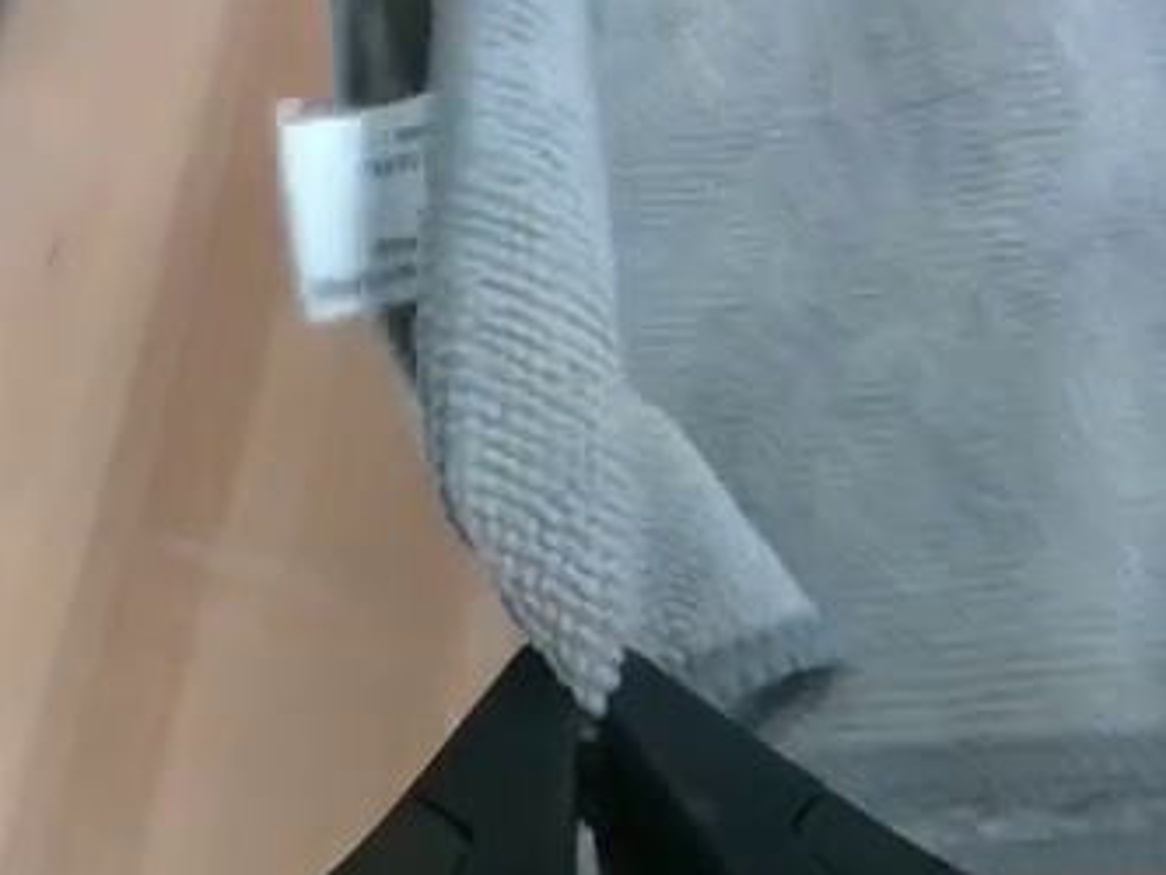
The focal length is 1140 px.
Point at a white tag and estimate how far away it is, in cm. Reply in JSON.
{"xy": [348, 152], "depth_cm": 11.5}
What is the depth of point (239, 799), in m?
0.160
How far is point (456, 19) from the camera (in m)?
0.114
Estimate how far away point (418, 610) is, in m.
0.160
